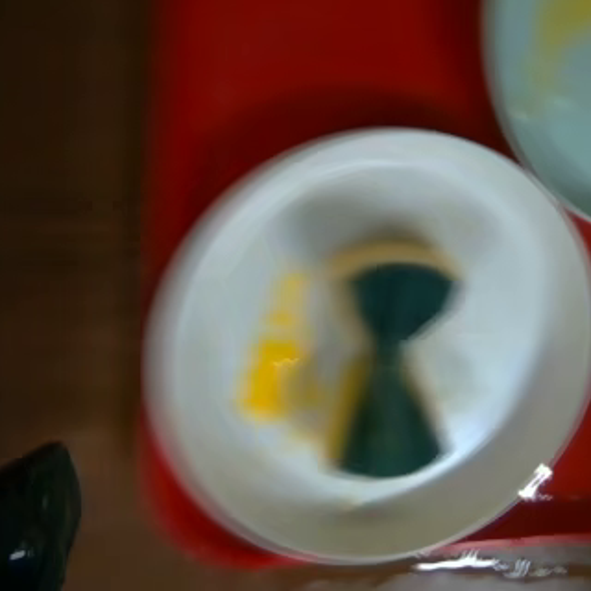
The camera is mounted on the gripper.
Prompt: How far away is the plate near (370, 183) from the hand's fingertips? Measure in inches. Format: JSON
Response: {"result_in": 6.4}

